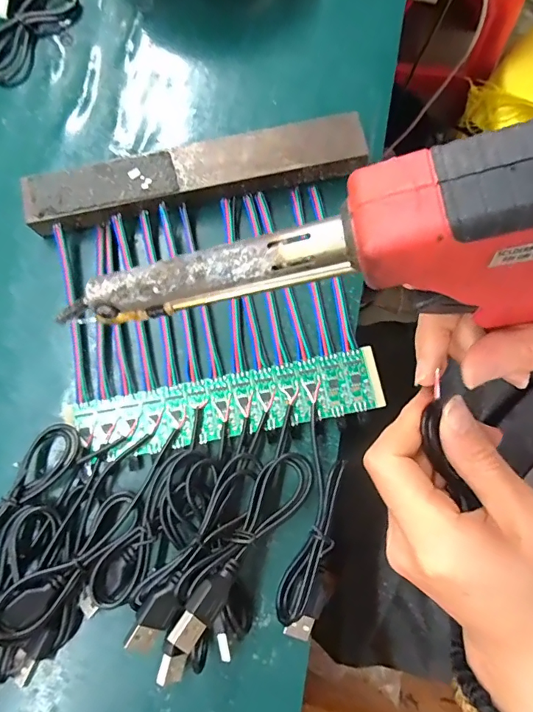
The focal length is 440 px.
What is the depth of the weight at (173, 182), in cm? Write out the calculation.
Opposite edges: (24, 209), (365, 140)
Actual size ≈ 19.6 cm
Apparent size = sqrt((365 - 24)^2 + (209 - 140)^2) = 348 px
Distance from the camera = focal length * actual size / apparent size = 440 * 19.6 / 348 = 24.8 cm
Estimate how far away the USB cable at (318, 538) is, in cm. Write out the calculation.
Opposite edges: (315, 403), (276, 612)
Actual size ≈ 10.2 cm
Apparent size = sqrt((315 - 276)^2 + (612 - 403)^2) = 213 px
Distance from the camera = focal length * actual size / apparent size = 440 * 10.2 / 213 = 21.1 cm
